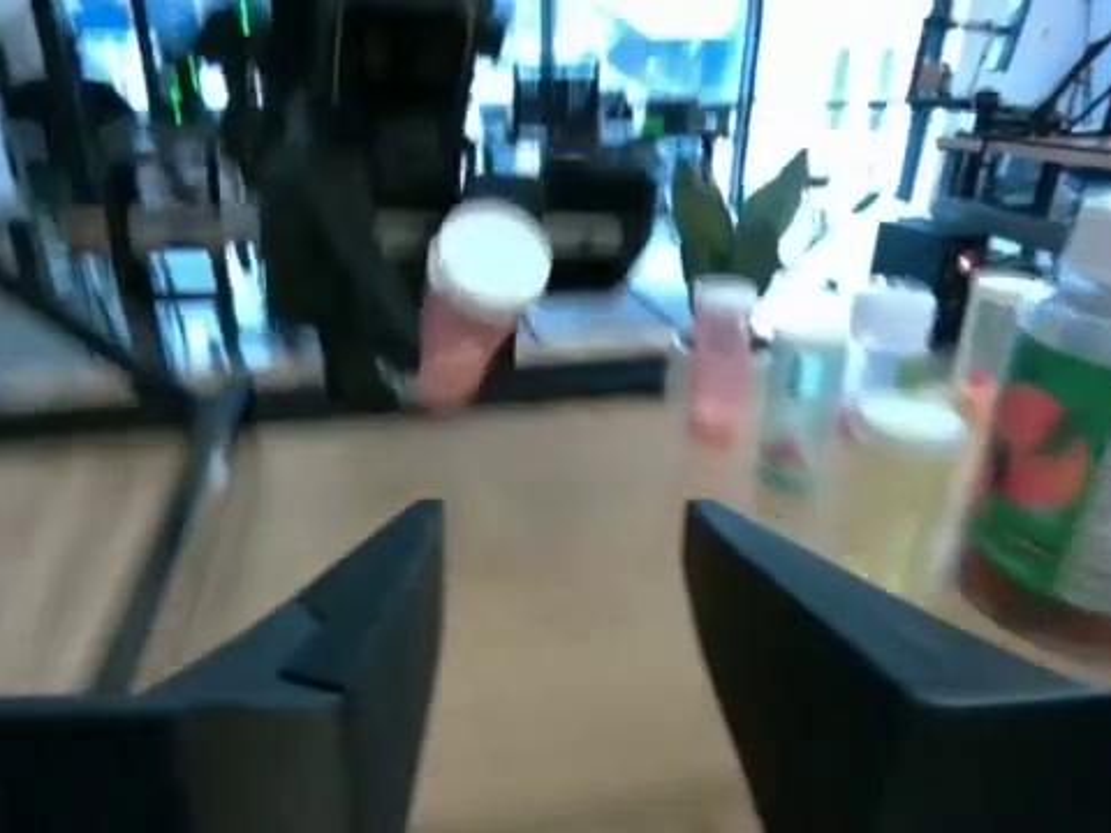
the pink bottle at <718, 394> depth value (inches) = 12.4
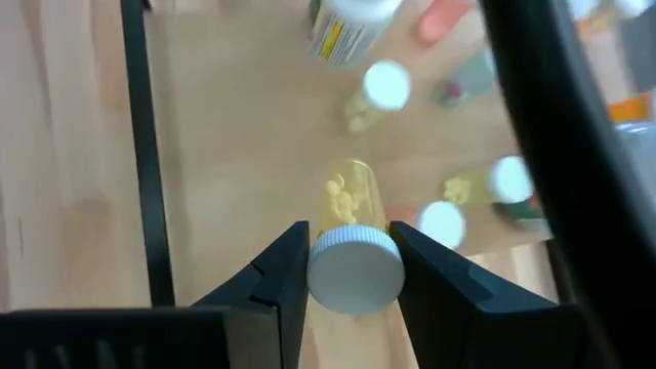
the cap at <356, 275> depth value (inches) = 3.4
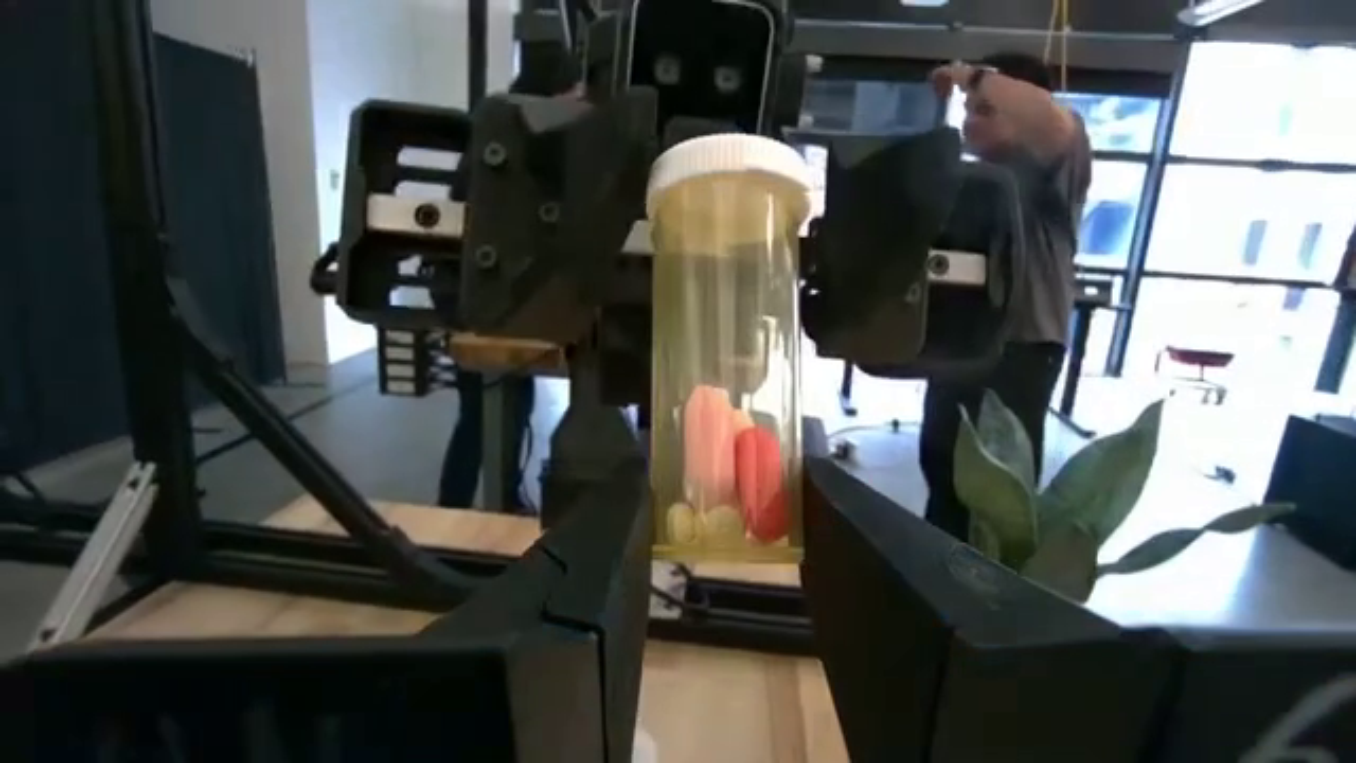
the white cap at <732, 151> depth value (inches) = 4.2
